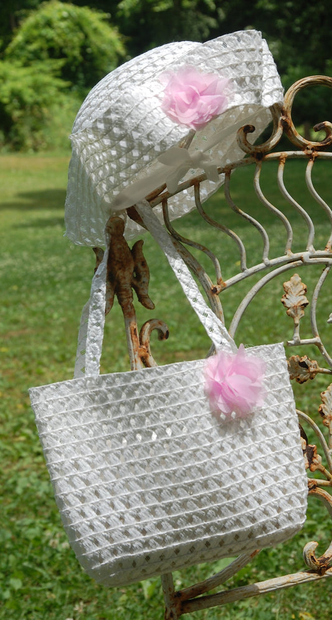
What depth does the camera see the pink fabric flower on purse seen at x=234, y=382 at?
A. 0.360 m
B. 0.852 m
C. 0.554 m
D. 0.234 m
B. 0.852 m
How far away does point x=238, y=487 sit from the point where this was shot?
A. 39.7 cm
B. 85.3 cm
B. 85.3 cm
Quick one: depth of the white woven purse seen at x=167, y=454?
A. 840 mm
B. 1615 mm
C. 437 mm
A. 840 mm
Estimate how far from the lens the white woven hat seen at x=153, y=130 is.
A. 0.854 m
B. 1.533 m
A. 0.854 m
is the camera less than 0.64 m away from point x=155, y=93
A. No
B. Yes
A. No
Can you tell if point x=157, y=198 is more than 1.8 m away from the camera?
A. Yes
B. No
B. No
